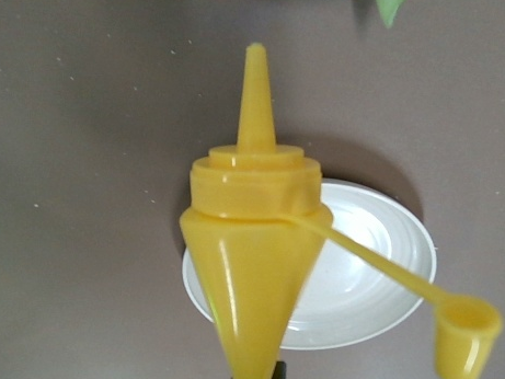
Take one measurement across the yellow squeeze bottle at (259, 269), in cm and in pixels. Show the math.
True size ≈ 3.5 cm
Edges: (188, 250), (304, 281)
Apparent size = sqrt((304 - 188)^2 + (281 - 250)^2) = 120 px
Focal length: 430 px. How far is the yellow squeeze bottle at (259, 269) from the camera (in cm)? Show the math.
Distance = focal length * true size / apparent size = 430 * 3.5 / 120 = 12.5 cm
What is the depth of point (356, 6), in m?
0.227
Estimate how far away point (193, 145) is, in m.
0.282
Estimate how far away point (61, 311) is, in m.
0.400
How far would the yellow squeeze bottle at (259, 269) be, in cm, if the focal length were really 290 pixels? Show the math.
Distance = focal length * true size / apparent size = 290 * 3.5 / 120 = 8.5 cm
